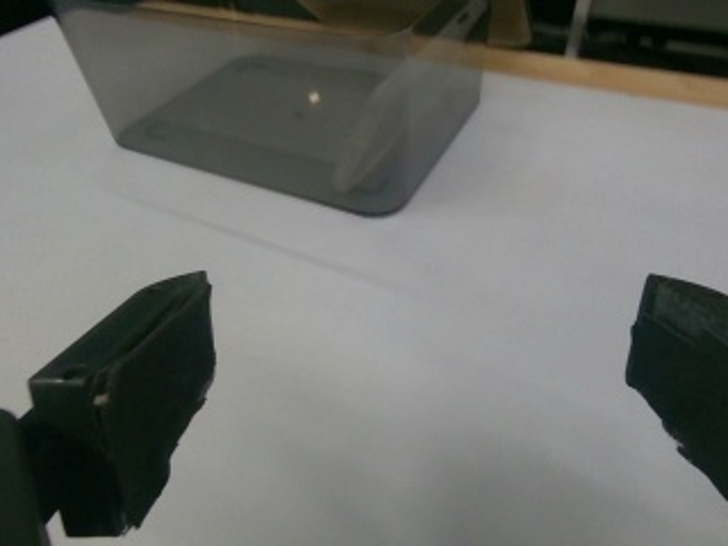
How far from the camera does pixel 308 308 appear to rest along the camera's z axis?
233mm

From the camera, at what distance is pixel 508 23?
0.409 meters

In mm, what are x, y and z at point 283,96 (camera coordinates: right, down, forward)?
(-40, -88, 246)

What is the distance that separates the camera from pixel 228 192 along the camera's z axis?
0.302m

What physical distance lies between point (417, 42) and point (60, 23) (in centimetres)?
21.8

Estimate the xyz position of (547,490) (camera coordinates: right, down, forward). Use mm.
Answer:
(63, 75, 169)

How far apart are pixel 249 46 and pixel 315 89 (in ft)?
0.125

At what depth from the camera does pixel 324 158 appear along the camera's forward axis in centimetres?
26.0

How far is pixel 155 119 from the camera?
12.05 inches

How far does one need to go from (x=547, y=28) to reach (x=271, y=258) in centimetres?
166.3

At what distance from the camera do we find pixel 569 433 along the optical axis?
7.19 inches

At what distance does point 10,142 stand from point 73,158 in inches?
2.53

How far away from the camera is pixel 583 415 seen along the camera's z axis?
0.187m

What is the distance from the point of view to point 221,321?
0.230 m

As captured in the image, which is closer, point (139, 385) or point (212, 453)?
point (139, 385)

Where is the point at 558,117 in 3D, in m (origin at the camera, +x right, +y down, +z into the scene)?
(0.135, -0.108, 0.341)

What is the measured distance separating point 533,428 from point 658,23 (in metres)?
1.738

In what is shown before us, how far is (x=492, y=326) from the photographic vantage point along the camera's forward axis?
219 mm

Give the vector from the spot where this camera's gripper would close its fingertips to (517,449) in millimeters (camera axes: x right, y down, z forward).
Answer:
(46, 58, 68)

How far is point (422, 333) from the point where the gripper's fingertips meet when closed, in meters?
0.109

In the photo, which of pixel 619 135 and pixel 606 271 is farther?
pixel 619 135

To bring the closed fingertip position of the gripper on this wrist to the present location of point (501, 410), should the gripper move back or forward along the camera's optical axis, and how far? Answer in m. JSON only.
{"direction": "forward", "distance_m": 0.078}

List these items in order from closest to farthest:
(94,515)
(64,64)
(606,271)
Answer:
(94,515) < (606,271) < (64,64)

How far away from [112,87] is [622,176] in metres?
0.314

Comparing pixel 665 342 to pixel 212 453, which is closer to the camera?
pixel 665 342

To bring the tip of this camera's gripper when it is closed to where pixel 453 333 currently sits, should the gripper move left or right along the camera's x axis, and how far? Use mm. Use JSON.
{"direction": "right", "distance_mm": 29}

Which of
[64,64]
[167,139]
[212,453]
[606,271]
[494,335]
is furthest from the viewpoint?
[64,64]
